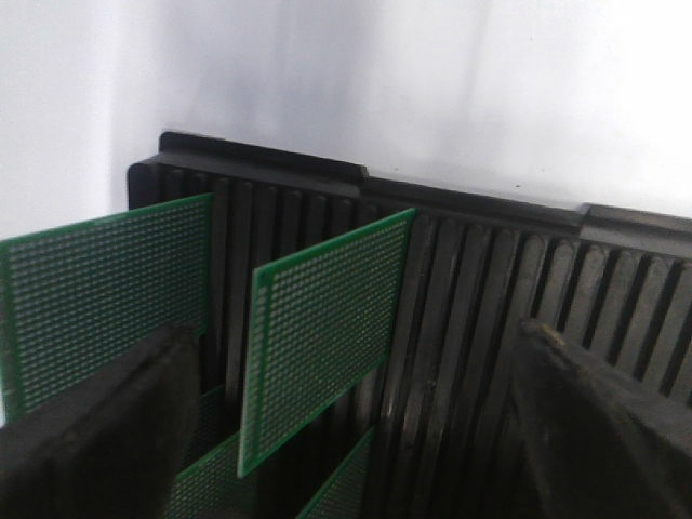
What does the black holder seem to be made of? It seems to be made of hard plastic.
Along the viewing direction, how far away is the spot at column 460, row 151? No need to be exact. 21 centimeters
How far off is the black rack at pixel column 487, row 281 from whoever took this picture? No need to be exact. 18 centimeters
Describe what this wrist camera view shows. Thin green boards stand upright in a black slotted holder, which rests against a plain pale surface. Two dark, blurry gripper fingers reach in from the lower left and lower right.
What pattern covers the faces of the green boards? A regular grid of small dots
